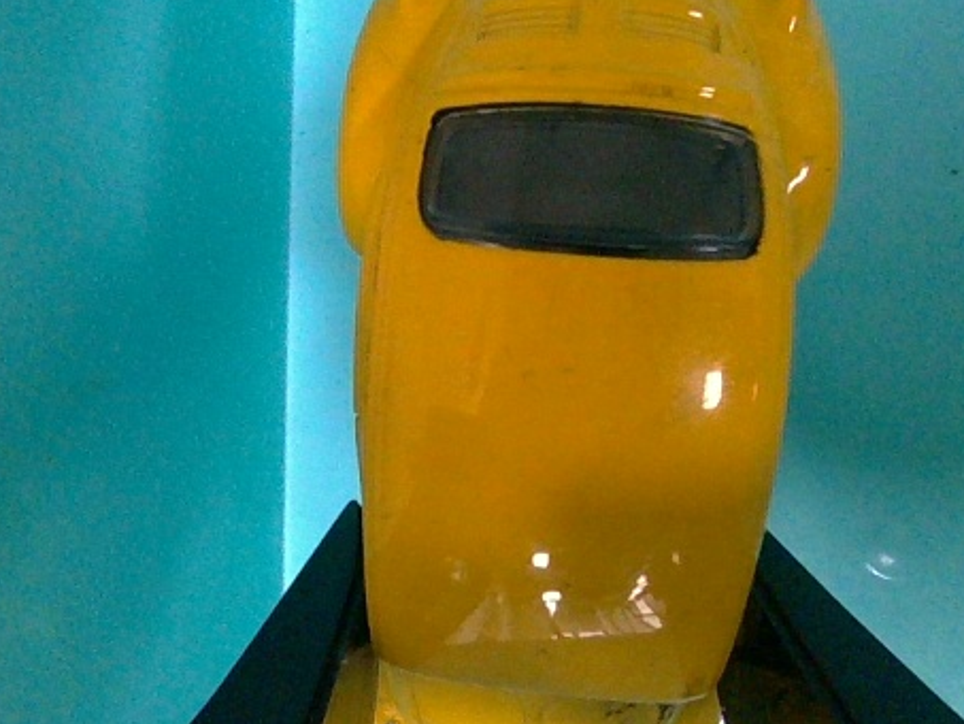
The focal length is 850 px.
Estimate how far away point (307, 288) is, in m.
0.17
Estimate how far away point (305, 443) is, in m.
0.16
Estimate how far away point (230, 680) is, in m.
0.07
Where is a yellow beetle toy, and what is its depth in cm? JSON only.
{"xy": [575, 424], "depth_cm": 6.8}
